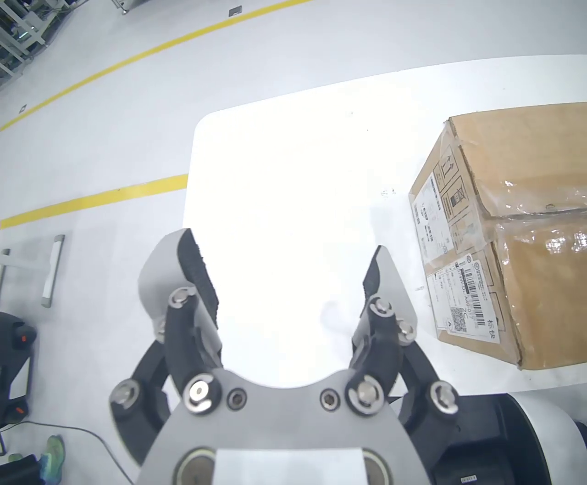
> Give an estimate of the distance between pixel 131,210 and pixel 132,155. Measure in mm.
427 mm
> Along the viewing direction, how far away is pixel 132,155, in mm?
1461 mm
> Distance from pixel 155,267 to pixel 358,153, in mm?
419 mm
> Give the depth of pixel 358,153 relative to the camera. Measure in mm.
413 mm
